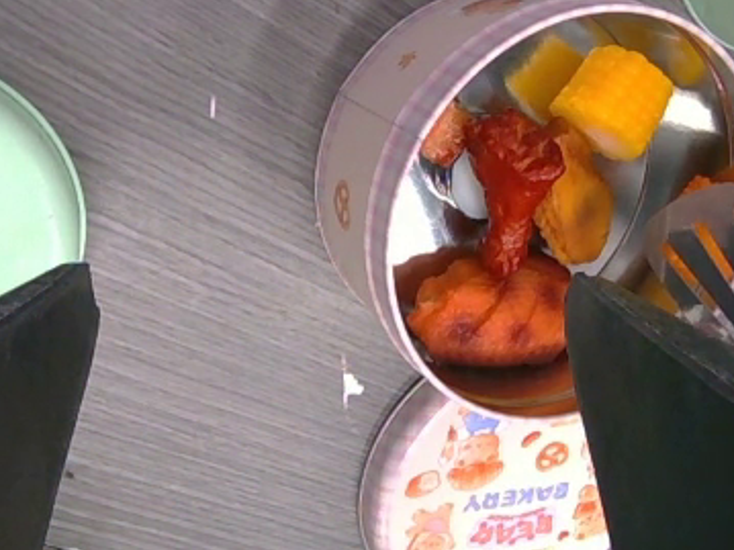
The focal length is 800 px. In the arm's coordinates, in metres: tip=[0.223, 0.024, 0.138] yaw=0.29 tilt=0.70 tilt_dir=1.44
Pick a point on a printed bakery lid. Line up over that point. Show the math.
Printed bakery lid: at (477, 506)
Going straight down, the gripper lands at: (206, 153)
Error right in the image: about 0.105 m
Error up in the image: about -0.150 m
Image right, in the arm's axes = (cos(yaw), sin(yaw)) = (cos(0.29), sin(0.29)) = (0.958, 0.286)
Image up, in the arm's axes = (-sin(yaw), cos(yaw)) = (-0.286, 0.958)
Move = error right * image right + error up * image up = 0.105 * (0.958, 0.286) + (-0.150) * (-0.286, 0.958) = (0.143, -0.114) m
New position = tip + move = (0.223, 0.024) + (0.143, -0.114) = (0.366, -0.090) m
Length of the move = sqrt(0.143^2 + (-0.114)^2) = 0.183 m
Lined up before moving (within 0.02 m)? 0.183 >= 0.02, so no
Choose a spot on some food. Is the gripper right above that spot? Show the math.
Food: at (473, 322)
Going straight down, the gripper lands at: (206, 153)
Error right in the image: about 0.084 m
Error up in the image: about -0.056 m
Image right, in the arm's axes = (cos(yaw), sin(yaw)) = (cos(0.29), sin(0.29)) = (0.958, 0.286)
Image up, in the arm's axes = (-sin(yaw), cos(yaw)) = (-0.286, 0.958)
Move = error right * image right + error up * image up = 0.084 * (0.958, 0.286) + (-0.056) * (-0.286, 0.958) = (0.096, -0.030) m
New position = tip + move = (0.223, 0.024) + (0.096, -0.030) = (0.319, -0.006) m
Length of the move = sqrt(0.096^2 + (-0.030)^2) = 0.101 m
Lined up (within 0.02 m)? 0.101 >= 0.02, so no
